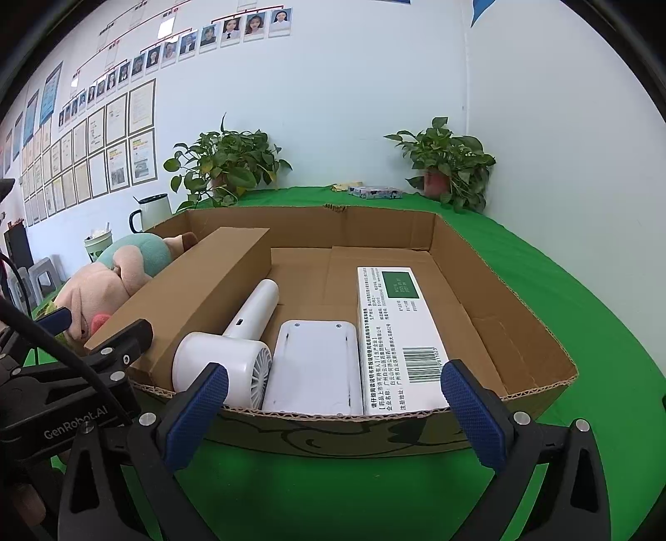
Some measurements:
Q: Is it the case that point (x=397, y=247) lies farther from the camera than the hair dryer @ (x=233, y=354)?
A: yes
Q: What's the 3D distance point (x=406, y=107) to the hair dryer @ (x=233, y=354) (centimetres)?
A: That's roughly 125.1 cm.
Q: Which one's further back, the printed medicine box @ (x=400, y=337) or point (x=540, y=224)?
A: That would be point (x=540, y=224).
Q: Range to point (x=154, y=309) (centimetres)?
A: Somewhere near 16.3 cm.
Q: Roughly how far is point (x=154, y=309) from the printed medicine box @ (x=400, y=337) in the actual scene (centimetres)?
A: About 19.1 cm.
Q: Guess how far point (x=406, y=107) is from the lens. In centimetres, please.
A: Looks like 93.6 cm.
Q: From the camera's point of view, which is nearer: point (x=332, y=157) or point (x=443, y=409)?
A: Going with point (x=443, y=409).
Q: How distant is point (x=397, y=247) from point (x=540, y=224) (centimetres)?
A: Around 52.3 cm.
